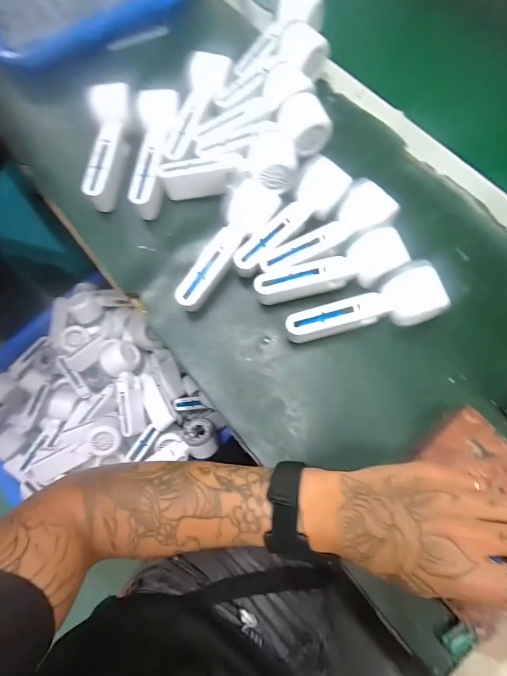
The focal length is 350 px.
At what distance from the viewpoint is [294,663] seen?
0.387 m

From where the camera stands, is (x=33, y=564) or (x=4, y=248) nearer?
(x=33, y=564)

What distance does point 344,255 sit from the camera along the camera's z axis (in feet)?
1.270

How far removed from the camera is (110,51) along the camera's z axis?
0.521 meters

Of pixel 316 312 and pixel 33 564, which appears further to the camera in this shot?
pixel 316 312

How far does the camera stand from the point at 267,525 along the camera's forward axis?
26.8 cm

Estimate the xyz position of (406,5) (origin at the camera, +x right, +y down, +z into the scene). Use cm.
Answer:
(27.9, -60.8, 63.8)

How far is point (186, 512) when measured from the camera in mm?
280

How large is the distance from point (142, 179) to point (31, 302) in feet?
2.281

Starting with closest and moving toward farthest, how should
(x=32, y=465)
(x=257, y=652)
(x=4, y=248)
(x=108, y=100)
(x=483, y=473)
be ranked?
1. (x=483, y=473)
2. (x=257, y=652)
3. (x=108, y=100)
4. (x=32, y=465)
5. (x=4, y=248)

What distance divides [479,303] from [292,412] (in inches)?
9.52

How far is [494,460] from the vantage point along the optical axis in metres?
0.316

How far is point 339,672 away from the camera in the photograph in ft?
1.310

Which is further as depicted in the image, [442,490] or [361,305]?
[361,305]

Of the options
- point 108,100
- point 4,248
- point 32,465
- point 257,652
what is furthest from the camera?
point 4,248

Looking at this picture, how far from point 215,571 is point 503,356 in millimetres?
425

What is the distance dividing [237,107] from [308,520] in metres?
0.469

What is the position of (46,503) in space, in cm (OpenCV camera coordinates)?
(-16.5, 13.2, 27.8)

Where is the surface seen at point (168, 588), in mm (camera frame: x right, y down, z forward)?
(-103, 302, 422)

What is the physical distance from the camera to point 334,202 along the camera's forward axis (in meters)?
0.397

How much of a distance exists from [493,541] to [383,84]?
0.867m

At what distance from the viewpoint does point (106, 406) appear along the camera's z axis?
0.663 meters

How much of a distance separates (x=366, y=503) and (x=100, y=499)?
0.688 ft
